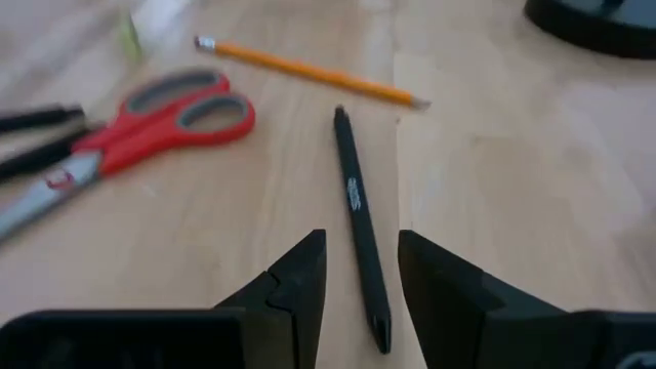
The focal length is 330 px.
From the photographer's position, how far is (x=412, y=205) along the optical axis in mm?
171

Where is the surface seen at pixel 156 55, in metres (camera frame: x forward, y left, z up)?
(0.250, 0.131, 0.099)

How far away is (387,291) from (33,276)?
0.478 feet

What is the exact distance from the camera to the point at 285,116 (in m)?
0.212

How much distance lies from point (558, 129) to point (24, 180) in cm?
31.4

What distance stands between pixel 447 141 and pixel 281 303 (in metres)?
0.174

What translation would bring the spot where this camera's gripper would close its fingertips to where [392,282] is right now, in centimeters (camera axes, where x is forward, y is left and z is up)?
(3.3, -1.6, -2.3)

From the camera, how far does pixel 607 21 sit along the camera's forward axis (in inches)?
11.26

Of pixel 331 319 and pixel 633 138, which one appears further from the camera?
pixel 633 138

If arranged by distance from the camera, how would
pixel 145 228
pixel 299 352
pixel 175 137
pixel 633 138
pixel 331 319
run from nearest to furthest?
pixel 299 352
pixel 331 319
pixel 145 228
pixel 175 137
pixel 633 138

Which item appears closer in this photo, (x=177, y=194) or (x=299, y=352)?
(x=299, y=352)

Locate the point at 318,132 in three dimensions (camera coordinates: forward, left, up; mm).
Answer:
(203, 7, 33)

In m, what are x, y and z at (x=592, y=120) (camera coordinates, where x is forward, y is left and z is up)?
(0.231, -0.185, 0.046)

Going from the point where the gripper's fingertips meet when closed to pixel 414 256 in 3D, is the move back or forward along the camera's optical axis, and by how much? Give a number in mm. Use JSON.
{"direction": "back", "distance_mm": 21}

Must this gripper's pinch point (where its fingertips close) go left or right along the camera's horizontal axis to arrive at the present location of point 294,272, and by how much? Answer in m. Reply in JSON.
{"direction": "left", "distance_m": 0.018}

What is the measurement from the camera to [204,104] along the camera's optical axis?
20.2 centimetres

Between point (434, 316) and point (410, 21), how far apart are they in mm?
313

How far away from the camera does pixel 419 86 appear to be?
0.244 meters

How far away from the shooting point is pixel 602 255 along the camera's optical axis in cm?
15.8

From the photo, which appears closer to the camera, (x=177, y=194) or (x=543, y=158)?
(x=177, y=194)

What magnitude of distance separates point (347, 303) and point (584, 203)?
0.144m

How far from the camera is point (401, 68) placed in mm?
260

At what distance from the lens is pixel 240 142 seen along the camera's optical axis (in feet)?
0.633

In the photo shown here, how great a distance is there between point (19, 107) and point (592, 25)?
0.442 metres

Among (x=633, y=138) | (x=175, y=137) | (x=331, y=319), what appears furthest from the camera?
(x=633, y=138)

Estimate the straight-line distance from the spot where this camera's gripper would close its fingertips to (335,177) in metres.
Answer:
0.075

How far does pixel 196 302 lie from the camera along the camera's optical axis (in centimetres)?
13.1
